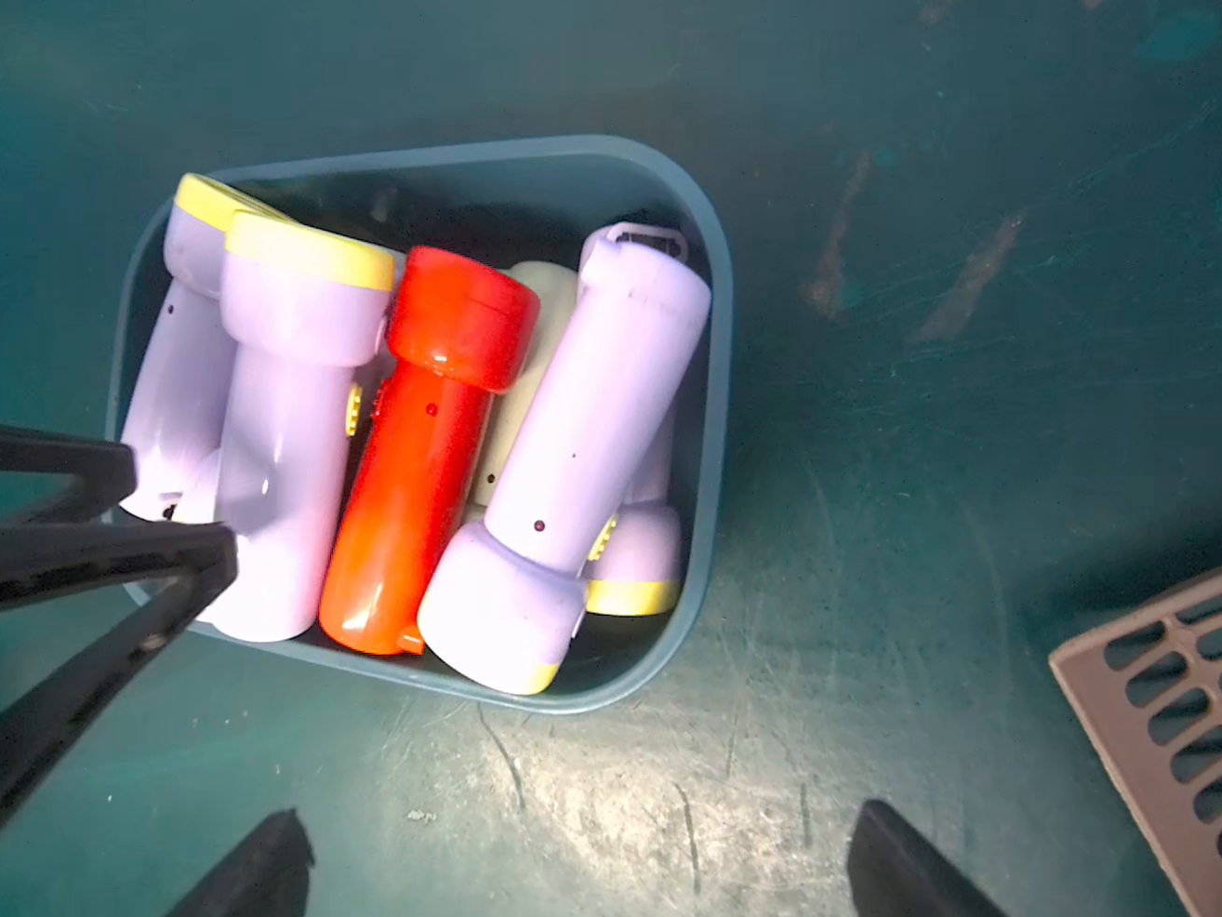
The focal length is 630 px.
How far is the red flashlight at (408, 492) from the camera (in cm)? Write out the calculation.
True size ≈ 11.9 cm
Endpoints: (359, 650), (480, 264)
Apparent size = √((480 - 359)² + (650 - 264)²) = 405 px
Distance from the camera = focal length · true size / apparent size = 630 · 11.9 / 405 = 18.5 cm
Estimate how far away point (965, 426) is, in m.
0.212
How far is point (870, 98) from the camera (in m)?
0.226
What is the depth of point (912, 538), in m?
0.216
